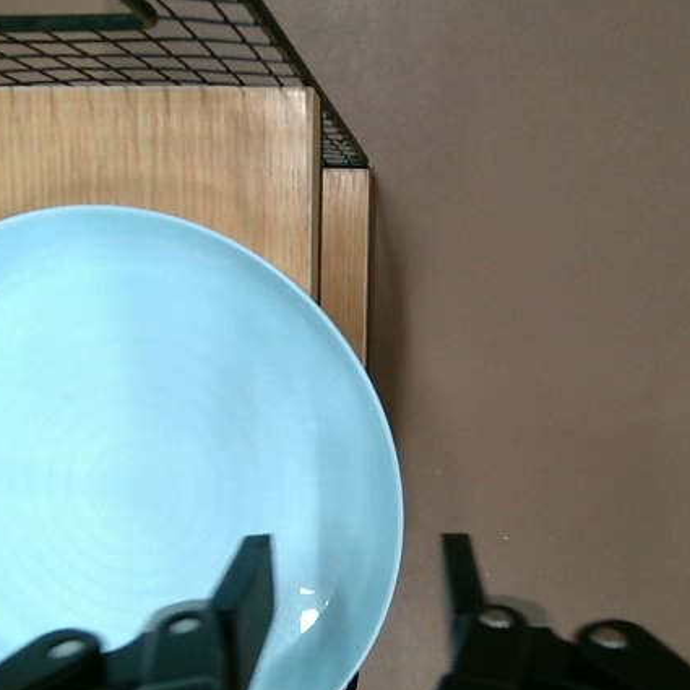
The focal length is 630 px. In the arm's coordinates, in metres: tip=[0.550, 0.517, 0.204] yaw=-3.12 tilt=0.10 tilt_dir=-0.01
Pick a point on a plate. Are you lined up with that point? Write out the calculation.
Plate: at (112, 398)
Where the gripper would land: (371, 516)
Offset right in the picture ≈ -0.085 m
Offset up in the picture ≈ 0.036 m
Picture right, in the arm's axes = (cos(yaw), sin(yaw)) = (cos(-3.12), sin(-3.12)) = (-1.000, -0.022)
Picture up, in the arm's axes = (-sin(yaw), cos(yaw)) = (0.022, -1.000)
Move = offset right × picture right + offset up × picture up = -0.085 × (-1.000, -0.022) + 0.036 × (0.022, -1.000) = (0.086, -0.034) m
Target = tip + move = (0.550, 0.517) + (0.086, -0.034) = (0.636, 0.483) m
Distance to move = √(0.086² + (-0.034)²) = 0.092 m
Lined up (within 0.02 m)? 0.092 ≥ 0.02, so no
